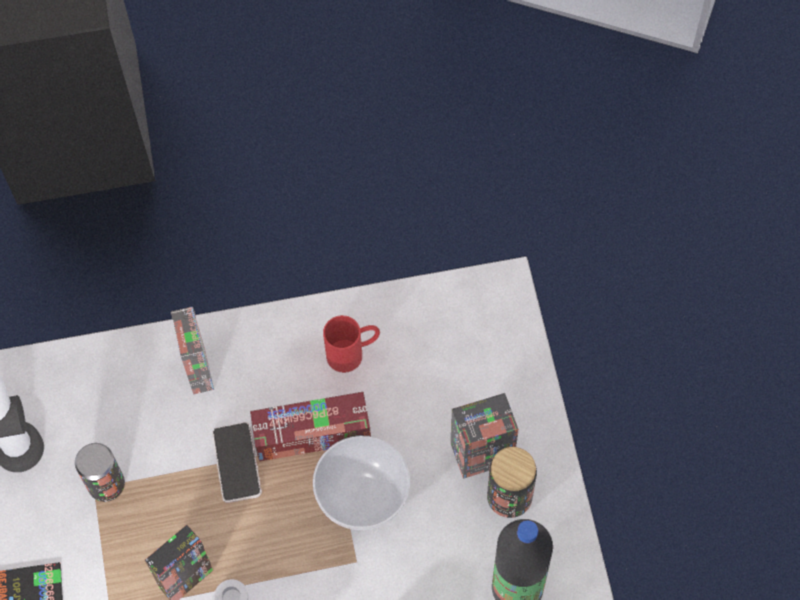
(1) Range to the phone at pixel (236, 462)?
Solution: About 9.4 feet
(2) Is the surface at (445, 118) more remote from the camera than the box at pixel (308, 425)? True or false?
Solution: True
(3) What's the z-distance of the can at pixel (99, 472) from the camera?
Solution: About 9.0 feet
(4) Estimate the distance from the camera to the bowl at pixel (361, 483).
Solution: About 9.3 feet
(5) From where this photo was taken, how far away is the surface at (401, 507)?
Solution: About 9.0 feet
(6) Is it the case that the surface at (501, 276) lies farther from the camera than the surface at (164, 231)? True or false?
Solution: False
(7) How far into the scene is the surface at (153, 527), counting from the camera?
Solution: About 9.2 feet
